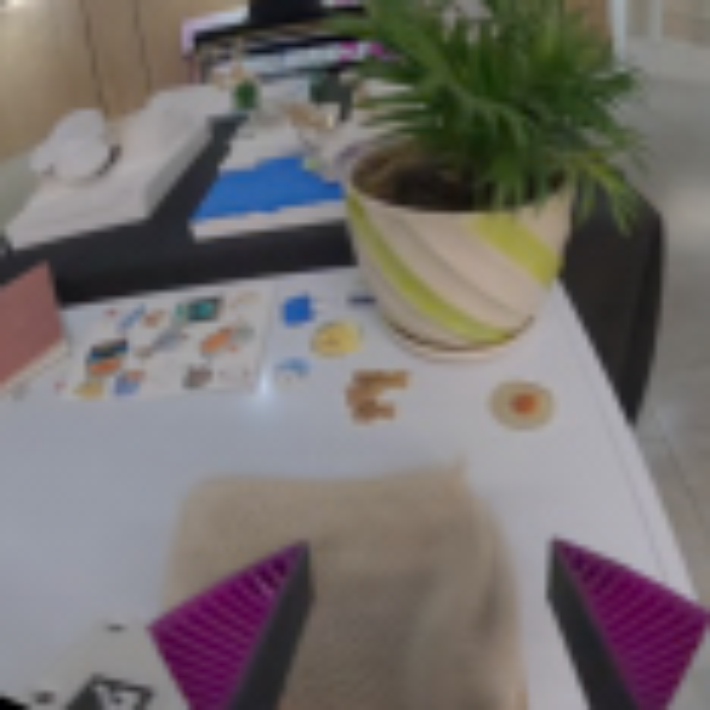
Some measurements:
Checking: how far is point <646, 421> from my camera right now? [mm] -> 1368 mm from the camera.
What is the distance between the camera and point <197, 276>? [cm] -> 71.5 cm, roughly.
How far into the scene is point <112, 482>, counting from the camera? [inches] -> Maybe 15.3 in.
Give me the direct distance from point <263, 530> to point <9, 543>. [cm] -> It comes to 24.0 cm.
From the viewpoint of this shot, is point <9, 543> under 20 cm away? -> No
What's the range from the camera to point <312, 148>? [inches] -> Close to 31.1 in.
